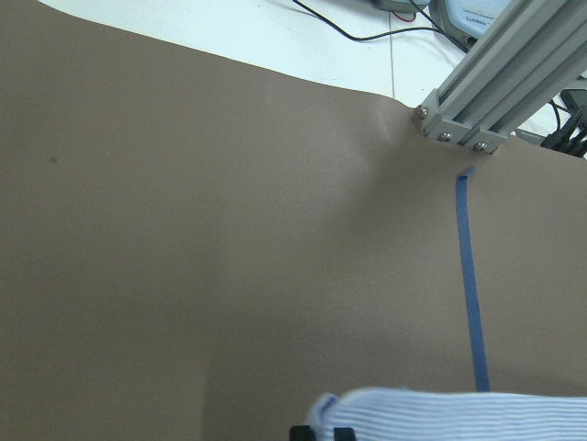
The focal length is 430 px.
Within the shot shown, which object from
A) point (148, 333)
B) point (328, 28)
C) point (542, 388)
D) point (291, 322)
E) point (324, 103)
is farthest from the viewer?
point (328, 28)

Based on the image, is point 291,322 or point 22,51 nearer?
point 291,322

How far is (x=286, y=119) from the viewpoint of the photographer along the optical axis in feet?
1.022

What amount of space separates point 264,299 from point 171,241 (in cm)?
6.3

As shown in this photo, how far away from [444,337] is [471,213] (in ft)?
0.340

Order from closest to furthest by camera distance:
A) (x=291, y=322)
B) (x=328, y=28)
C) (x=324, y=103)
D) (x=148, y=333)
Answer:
1. (x=148, y=333)
2. (x=291, y=322)
3. (x=324, y=103)
4. (x=328, y=28)

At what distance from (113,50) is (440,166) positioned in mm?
255

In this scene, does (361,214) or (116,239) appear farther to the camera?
(361,214)

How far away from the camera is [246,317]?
0.788ft

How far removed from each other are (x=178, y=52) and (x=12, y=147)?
0.130 m

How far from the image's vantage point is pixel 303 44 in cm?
50.0

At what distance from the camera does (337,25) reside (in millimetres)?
532

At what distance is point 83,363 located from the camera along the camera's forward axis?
208mm

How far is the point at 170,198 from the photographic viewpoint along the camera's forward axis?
0.847ft

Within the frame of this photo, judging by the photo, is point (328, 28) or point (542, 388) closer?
point (542, 388)

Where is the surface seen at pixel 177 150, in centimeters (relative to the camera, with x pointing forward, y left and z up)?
(27.5, 7.5, 4.7)

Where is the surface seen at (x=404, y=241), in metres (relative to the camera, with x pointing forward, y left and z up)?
(0.294, -0.076, -0.012)

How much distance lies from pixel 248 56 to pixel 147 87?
20.6 centimetres

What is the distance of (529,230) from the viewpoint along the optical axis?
13.13 inches

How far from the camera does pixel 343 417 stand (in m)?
0.196

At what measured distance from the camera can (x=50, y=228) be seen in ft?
0.758

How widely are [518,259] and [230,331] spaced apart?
220 millimetres

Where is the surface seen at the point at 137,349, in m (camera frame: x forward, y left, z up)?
(0.217, 0.080, -0.064)
